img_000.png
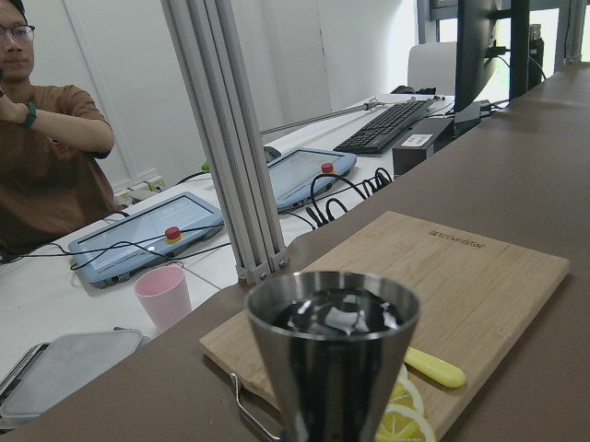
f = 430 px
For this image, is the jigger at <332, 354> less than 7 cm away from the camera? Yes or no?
no
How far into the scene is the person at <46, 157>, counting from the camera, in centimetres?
Around 124.2 cm.
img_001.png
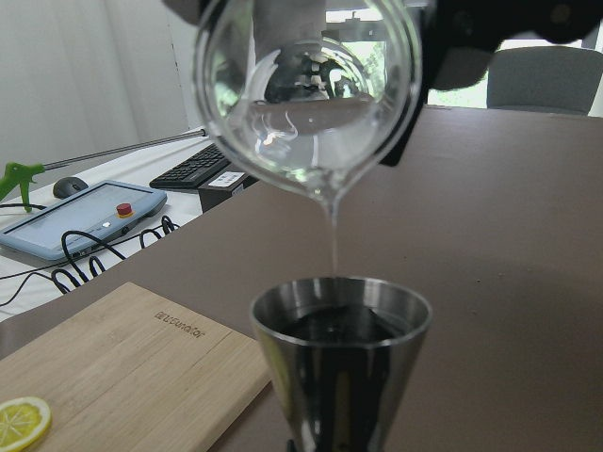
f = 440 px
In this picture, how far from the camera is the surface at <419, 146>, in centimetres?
The camera is 95.1 cm from the surface at <419, 146>.
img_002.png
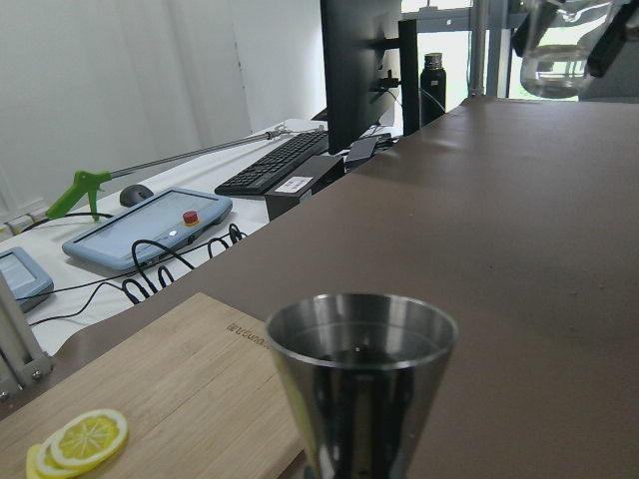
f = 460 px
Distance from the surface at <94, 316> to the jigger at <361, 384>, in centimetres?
Somewhere around 71.1 cm.
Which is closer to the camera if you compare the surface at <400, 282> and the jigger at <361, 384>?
The jigger at <361, 384> is the nearer one.
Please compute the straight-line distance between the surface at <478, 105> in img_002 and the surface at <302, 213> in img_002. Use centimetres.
I get 68.6 cm.
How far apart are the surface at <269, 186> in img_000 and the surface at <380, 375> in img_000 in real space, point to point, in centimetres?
I get 42.1 cm.
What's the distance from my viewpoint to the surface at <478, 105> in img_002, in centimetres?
Maybe 116.2 cm.
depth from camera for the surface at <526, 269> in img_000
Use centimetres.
The camera is 45.6 cm from the surface at <526, 269> in img_000.
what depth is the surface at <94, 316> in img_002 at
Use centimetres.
Its depth is about 70.9 cm.
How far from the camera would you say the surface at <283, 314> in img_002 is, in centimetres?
Somewhere near 12.3 cm.
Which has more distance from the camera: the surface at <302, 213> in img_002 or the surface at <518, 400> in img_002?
That would be the surface at <302, 213> in img_002.
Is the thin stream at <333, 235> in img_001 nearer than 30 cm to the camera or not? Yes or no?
no
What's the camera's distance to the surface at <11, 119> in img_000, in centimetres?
Somewhere near 102.5 cm.
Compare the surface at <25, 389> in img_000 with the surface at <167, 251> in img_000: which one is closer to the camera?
The nearer one is the surface at <25, 389> in img_000.
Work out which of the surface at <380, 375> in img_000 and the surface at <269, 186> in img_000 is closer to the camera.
The surface at <380, 375> in img_000 is closer.
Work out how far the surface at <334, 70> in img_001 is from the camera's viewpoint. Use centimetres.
It's about 9.8 cm away.
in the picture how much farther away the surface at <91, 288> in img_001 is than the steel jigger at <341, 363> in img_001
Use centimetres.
Depth difference is 46.0 cm.
